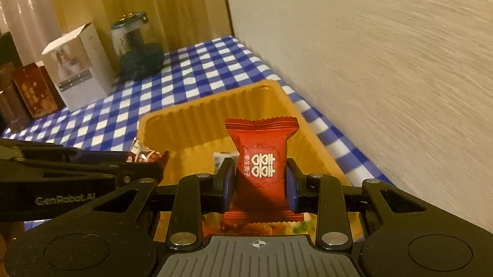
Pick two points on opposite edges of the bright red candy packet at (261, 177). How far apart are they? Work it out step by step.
True size ≈ 5.5 cm
Edge pixels: (260, 120), (263, 222)
Apparent size = √((263 - 260)² + (222 - 120)²) = 102 px
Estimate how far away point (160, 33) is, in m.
0.70
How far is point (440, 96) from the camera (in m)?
0.18
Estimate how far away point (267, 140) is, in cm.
13.5
